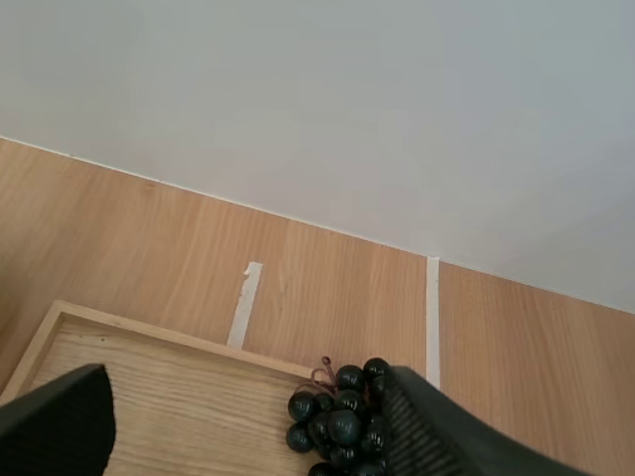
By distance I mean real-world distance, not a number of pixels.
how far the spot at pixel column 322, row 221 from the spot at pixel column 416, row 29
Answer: Somewhere around 20.2 centimeters.
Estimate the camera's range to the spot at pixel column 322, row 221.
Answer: Depth: 45.9 centimeters.
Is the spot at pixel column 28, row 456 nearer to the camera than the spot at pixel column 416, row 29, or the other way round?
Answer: The spot at pixel column 28, row 456 is the nearer one.
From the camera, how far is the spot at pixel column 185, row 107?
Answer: Somewhere near 37.5 centimeters.
